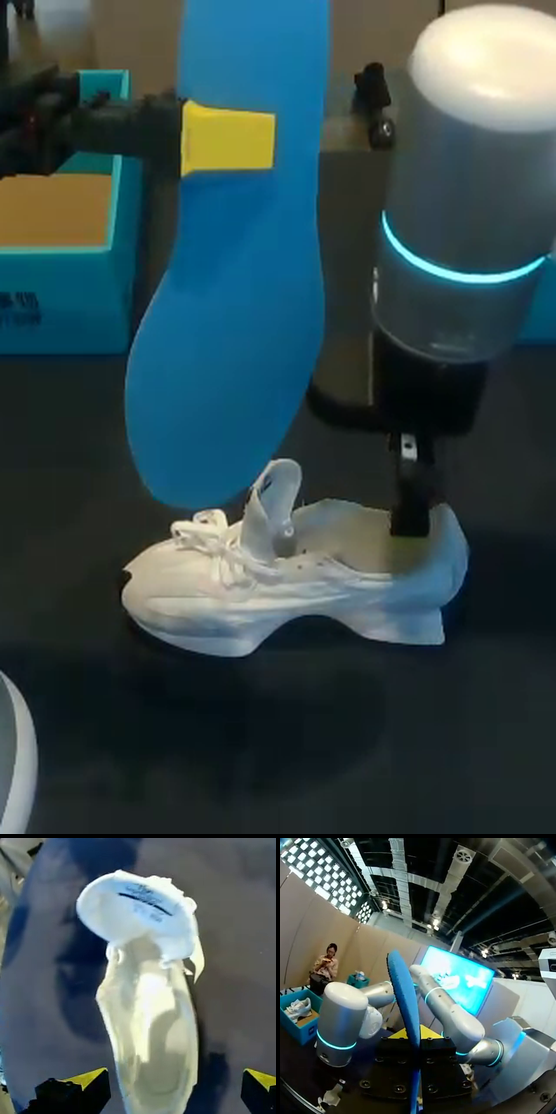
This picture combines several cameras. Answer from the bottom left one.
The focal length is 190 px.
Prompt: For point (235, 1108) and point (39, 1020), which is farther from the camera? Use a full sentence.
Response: Of point (235, 1108) and point (39, 1020), the more distant from the viewpoint is point (39, 1020).

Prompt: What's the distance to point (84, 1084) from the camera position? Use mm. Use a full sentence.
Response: The distance between the lens and point (84, 1084) is 80 mm.

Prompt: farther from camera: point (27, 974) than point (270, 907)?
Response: yes

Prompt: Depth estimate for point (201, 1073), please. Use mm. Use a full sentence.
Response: Relative to the camera, point (201, 1073) sits at a depth of 208 mm.

